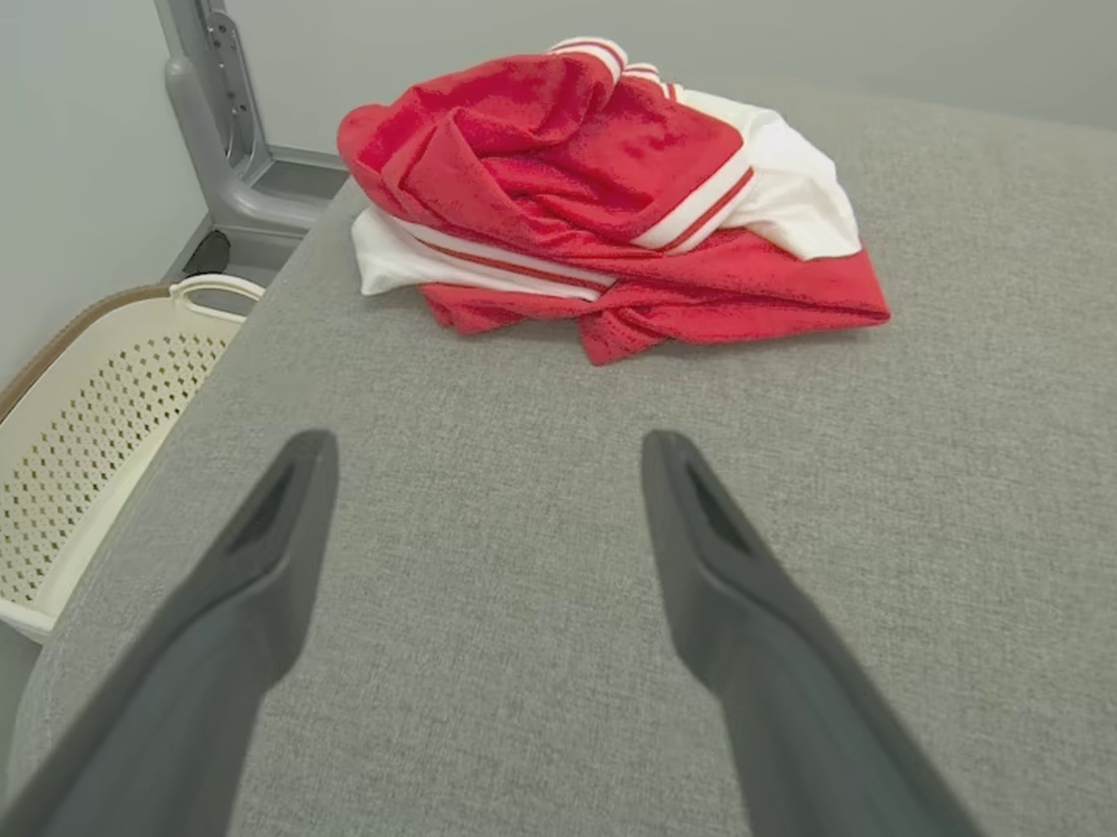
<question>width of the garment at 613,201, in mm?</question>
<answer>Around 121 millimeters.</answer>
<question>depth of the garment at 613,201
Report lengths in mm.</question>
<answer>Around 305 millimeters.</answer>
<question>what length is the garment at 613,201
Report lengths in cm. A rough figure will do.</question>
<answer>Around 21 centimeters.</answer>
